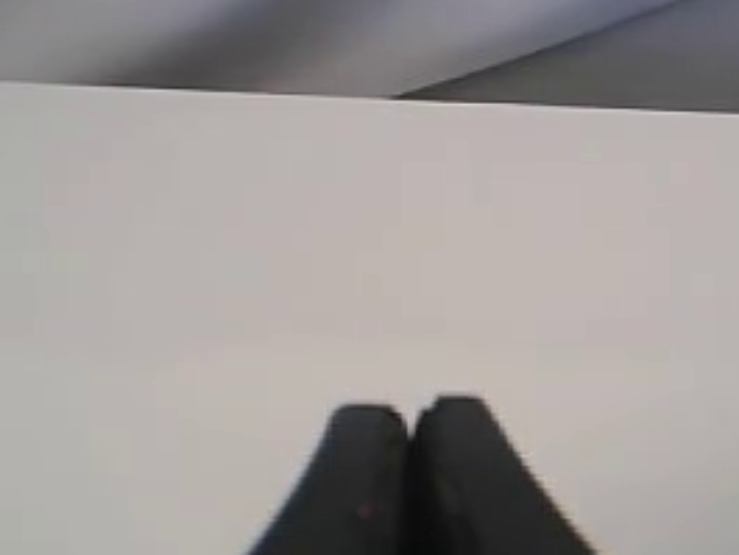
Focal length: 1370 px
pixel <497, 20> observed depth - 94.0 centimetres.
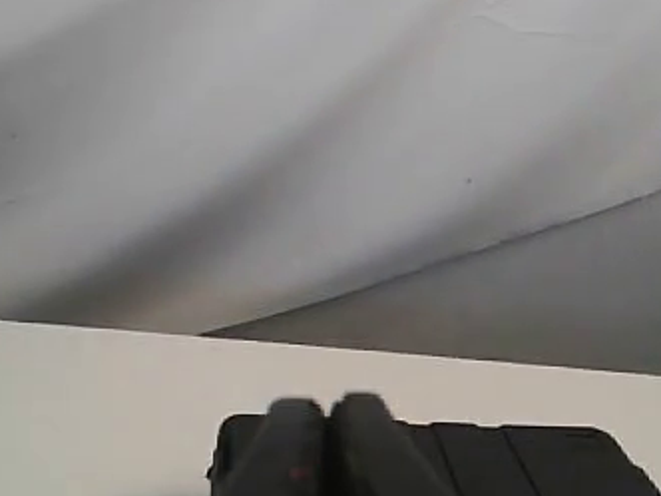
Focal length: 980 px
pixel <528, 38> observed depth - 91.4 centimetres.
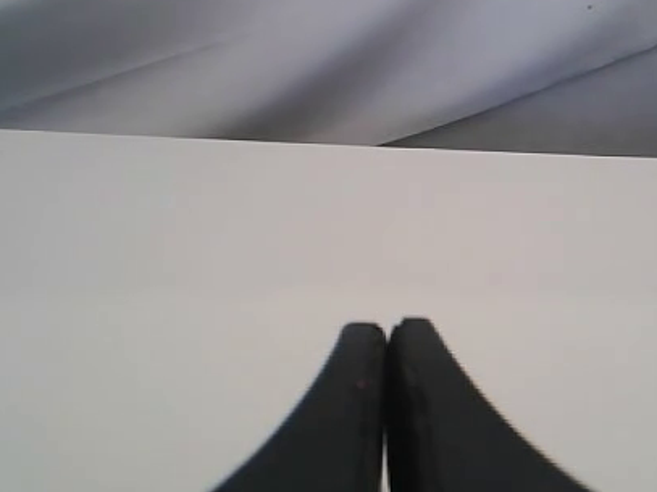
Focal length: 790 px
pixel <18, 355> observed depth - 46.1 centimetres.
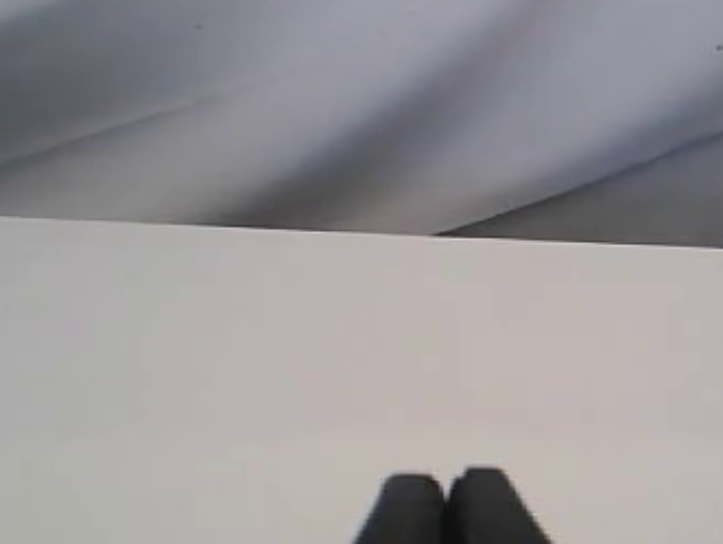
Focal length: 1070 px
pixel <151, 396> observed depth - 53.9 centimetres.
